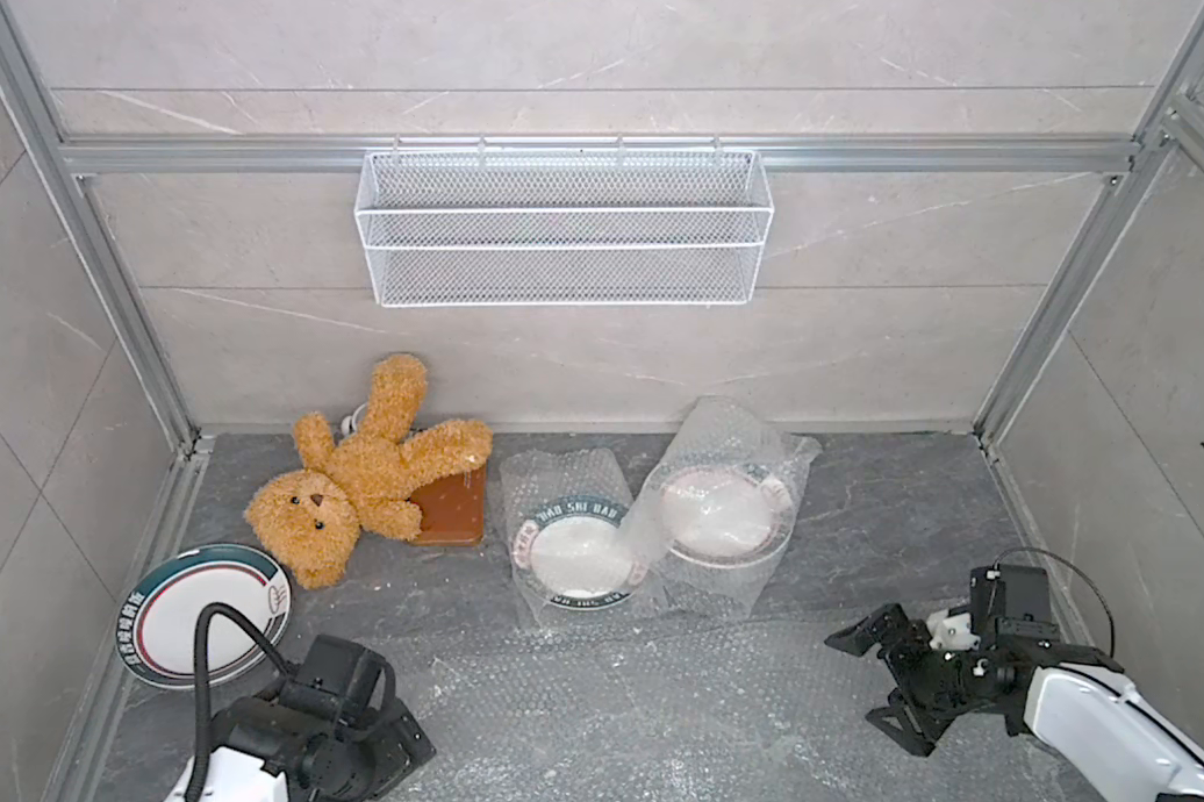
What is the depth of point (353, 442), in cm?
108.8
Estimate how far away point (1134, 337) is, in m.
0.986
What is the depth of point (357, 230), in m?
0.875
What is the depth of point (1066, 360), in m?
1.114
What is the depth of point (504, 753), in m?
0.907
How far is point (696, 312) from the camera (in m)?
1.114
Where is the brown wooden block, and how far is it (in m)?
(453, 505), 1.107 m
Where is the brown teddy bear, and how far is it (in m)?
(308, 516), 1.019 m
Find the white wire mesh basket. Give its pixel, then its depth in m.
(618, 213), 0.873 m
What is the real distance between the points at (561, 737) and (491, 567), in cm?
24.8
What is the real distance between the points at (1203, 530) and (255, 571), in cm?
107.1
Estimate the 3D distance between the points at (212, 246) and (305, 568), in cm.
41.0
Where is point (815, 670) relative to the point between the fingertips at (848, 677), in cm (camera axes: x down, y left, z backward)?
0.8, 1.2, -7.6
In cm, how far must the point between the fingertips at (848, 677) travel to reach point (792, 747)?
9.8
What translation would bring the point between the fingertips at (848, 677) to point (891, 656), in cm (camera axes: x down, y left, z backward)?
-4.1, -0.4, 10.4
